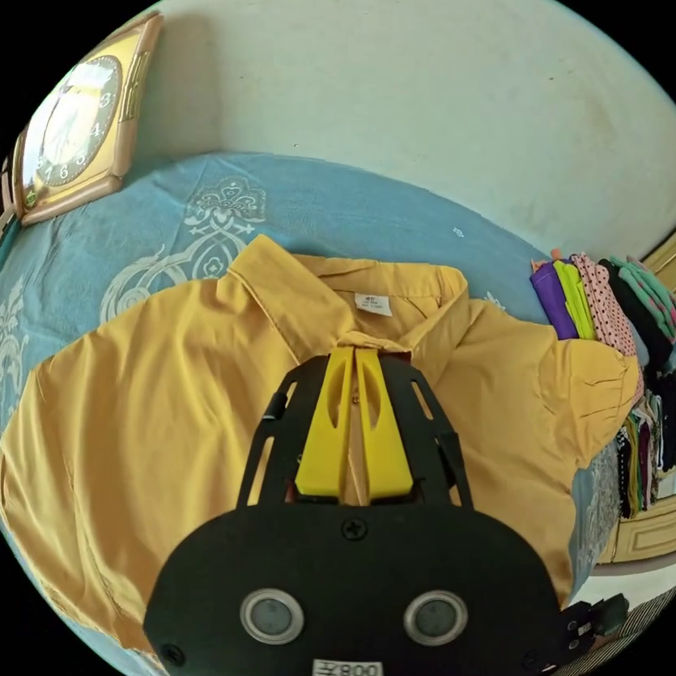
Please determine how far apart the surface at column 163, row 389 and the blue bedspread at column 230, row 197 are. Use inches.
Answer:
10.7
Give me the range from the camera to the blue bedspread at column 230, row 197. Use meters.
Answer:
0.276
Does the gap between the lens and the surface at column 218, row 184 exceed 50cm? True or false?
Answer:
False
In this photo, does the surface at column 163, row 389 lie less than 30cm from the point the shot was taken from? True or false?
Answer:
True
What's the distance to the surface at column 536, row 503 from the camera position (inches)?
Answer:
6.8
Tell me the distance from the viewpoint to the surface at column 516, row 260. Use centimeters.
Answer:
44.0
